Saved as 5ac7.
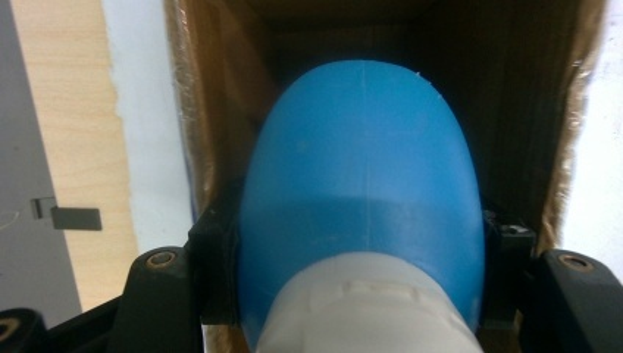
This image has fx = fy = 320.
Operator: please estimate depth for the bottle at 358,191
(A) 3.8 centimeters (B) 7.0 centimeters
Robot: B
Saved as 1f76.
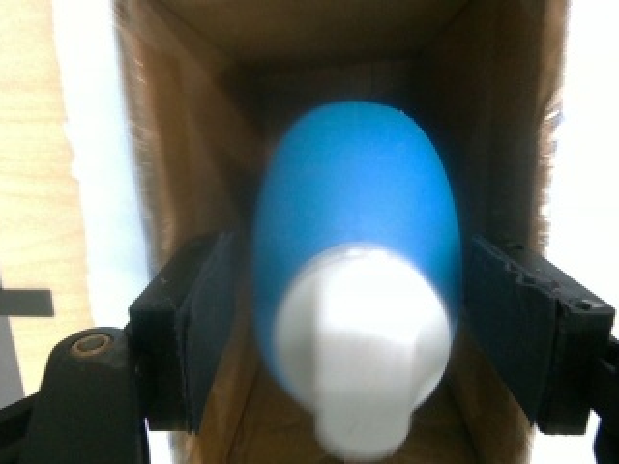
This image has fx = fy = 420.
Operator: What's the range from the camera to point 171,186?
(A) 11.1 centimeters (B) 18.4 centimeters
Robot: A
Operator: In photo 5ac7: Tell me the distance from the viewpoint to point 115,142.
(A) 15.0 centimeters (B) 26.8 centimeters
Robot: B
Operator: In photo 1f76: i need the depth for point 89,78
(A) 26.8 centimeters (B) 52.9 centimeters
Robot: A
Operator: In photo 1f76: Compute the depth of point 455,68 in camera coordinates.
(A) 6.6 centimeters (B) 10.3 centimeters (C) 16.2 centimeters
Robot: C
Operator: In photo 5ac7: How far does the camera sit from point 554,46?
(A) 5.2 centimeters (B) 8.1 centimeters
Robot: B
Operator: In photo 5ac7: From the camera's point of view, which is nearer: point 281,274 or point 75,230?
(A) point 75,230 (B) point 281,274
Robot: B
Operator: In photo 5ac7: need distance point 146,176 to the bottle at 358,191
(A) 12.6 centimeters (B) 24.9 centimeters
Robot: B
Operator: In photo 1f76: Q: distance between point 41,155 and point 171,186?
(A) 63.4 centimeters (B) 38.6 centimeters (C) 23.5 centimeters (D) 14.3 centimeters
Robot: C
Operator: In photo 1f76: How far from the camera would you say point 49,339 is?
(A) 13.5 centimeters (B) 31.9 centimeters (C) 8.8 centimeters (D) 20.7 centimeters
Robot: B
